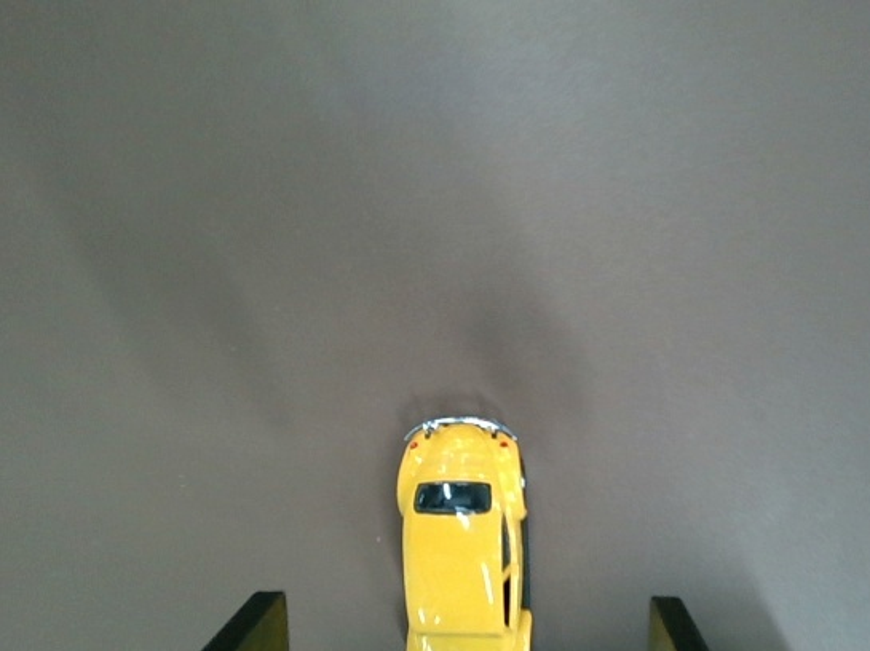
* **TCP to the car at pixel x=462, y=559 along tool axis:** 2 in.
